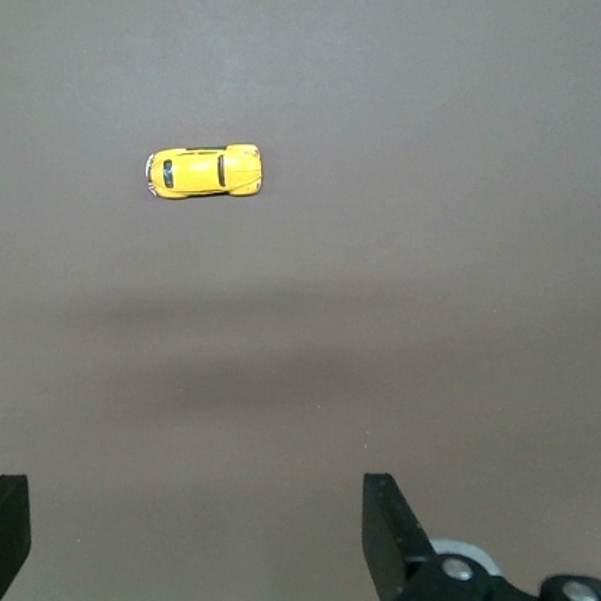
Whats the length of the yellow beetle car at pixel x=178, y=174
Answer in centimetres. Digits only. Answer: 10.9
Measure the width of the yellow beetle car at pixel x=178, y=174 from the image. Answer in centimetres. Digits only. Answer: 4.4
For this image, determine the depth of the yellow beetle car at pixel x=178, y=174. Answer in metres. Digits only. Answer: 0.525
